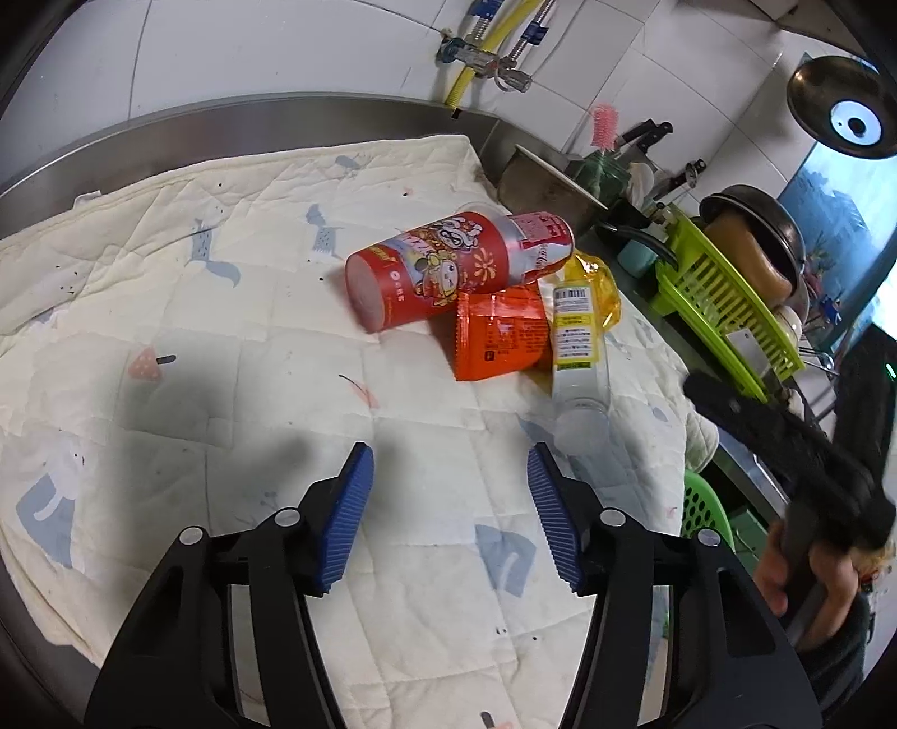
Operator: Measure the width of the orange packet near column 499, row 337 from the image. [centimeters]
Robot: 6.0 centimeters
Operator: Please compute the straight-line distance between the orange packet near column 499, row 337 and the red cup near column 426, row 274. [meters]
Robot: 0.071 meters
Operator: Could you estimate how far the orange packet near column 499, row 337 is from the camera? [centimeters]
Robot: 24.8 centimeters
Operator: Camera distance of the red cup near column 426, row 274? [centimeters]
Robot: 21.7 centimeters
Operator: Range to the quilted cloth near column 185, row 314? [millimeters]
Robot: 177 millimeters
